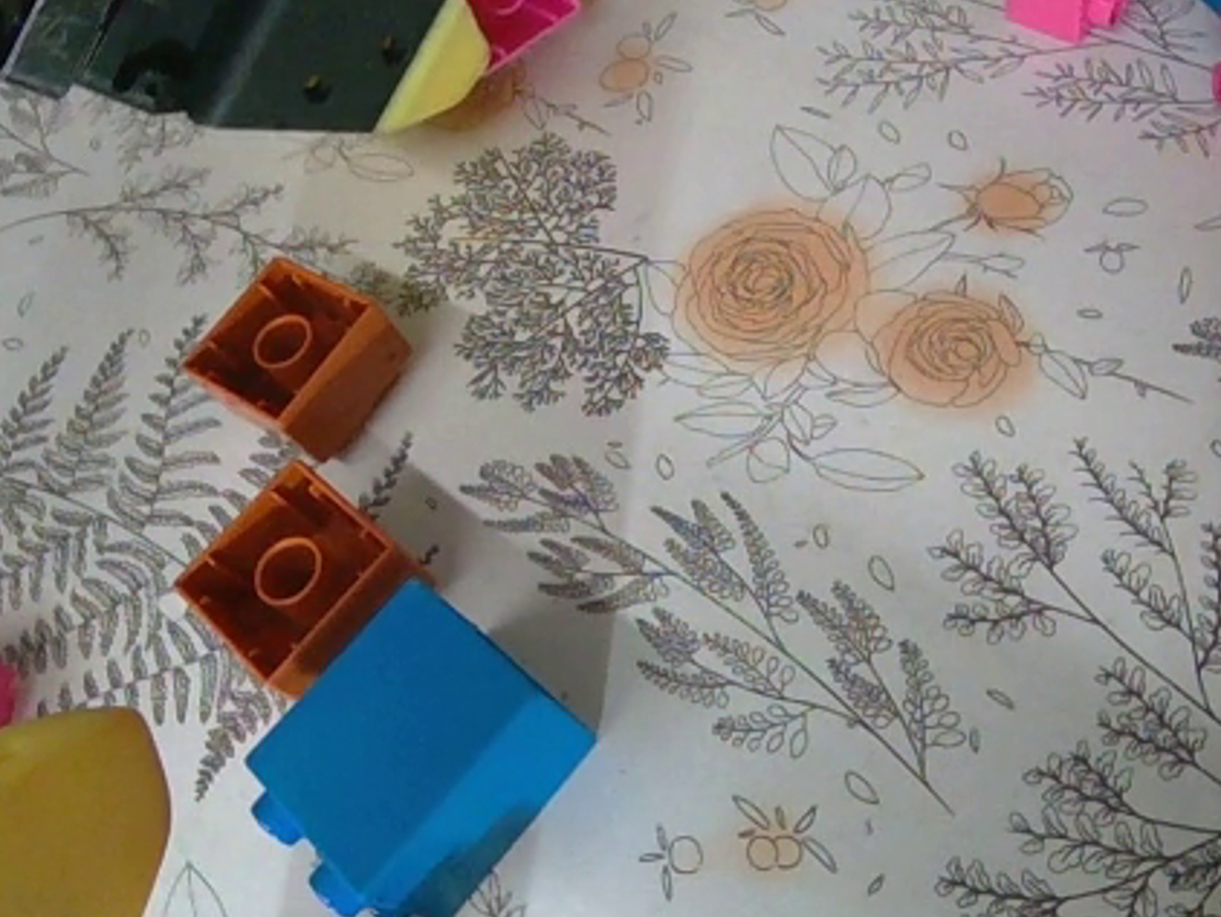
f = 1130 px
Input: With y measured upward from the image's bottom edge, which of the orange lego at (302, 357) or the blue lego at (423, 750) comes first when sorting by y ascending?
Output: the blue lego
Input: To tow the orange lego at (302, 357) closer to the centre of the photo, which side of it should the rope be tied to, right or left?
Output: right
